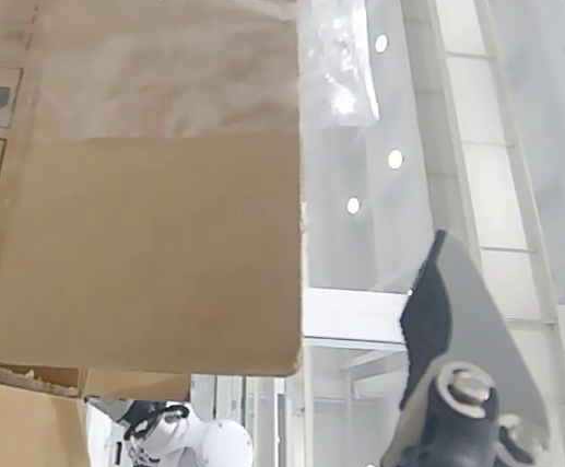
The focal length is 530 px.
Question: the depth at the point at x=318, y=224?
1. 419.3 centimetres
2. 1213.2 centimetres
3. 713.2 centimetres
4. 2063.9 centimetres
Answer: 3

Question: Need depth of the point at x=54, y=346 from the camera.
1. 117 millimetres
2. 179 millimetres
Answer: 2

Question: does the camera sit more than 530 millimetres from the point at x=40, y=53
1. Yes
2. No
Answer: 2

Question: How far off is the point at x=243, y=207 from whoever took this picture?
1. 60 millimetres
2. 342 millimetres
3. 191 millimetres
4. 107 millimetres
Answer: 3

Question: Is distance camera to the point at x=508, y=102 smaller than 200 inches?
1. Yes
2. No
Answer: 2

